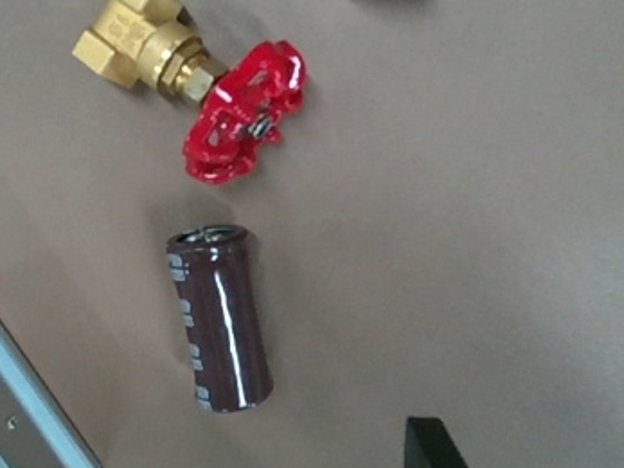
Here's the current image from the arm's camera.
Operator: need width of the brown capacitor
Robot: 0.026m
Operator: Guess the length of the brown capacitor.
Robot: 0.066m
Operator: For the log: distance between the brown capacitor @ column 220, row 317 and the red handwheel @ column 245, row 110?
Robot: 0.074m
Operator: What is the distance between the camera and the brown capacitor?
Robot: 0.238m
